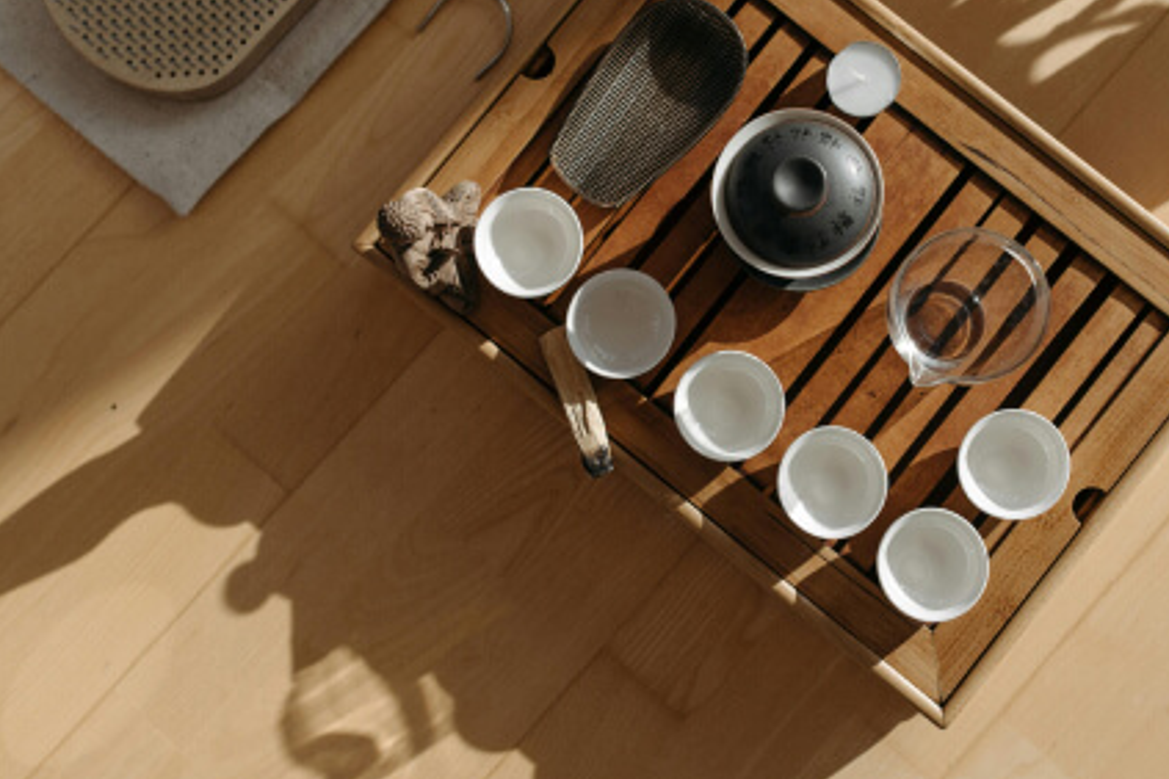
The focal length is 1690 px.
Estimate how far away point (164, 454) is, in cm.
101.6
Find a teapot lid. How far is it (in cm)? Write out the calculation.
Location: (802, 189)
Edge pixels: (800, 111), (805, 266)
Span in the image = √((805 − 800)² + (266 − 111)²) = 155 px
Physical span ≈ 7.5 cm
Distance = focal length × physical span / span in the image = 1690 × 7.5 / 155 = 81.8 cm
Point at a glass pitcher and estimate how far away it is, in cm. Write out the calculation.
Location: (968, 308)
Edge pixels: (902, 354), (1034, 261)
Span in the image = √((1034 − 902)² + (354 − 261)²) = 161 px
Physical span ≈ 8.1 cm
Distance = focal length × physical span / span in the image = 1690 × 8.1 / 161 = 85.0 cm
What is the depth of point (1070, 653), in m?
1.016
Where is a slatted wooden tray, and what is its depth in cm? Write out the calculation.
Location: (841, 330)
Edge pixels: (576, 6), (1081, 520)
Span in the image = √((1081 − 576)² + (520 − 6)²) = 721 px
Physical span ≈ 36.6 cm
Distance = focal length × physical span / span in the image = 1690 × 36.6 / 721 = 85.8 cm
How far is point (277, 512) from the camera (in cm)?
101.5
